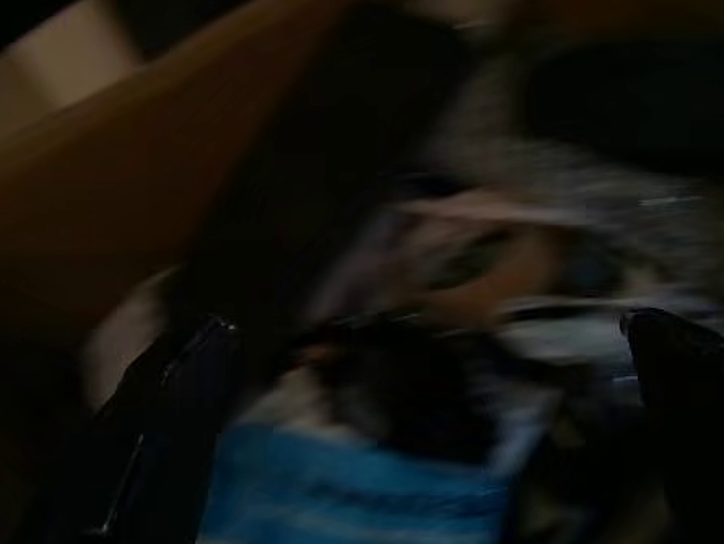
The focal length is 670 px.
estimated 3D distance, point (490, 271) to point (573, 246) (cm) ... 3.8
estimated 3D distance, point (292, 98) to point (303, 364) (cm) ... 12.6
estimated 3D distance, point (257, 35) to point (666, 210) (cm) ... 20.8
depth of point (303, 364) (cm) ... 29.4
camera range to point (490, 271) (cm) ... 28.7
point (257, 35) camera depth (cm) ... 32.4
distance camera to point (573, 246) (cm) ... 28.6
point (488, 391) distance to camera (cm) ... 26.0
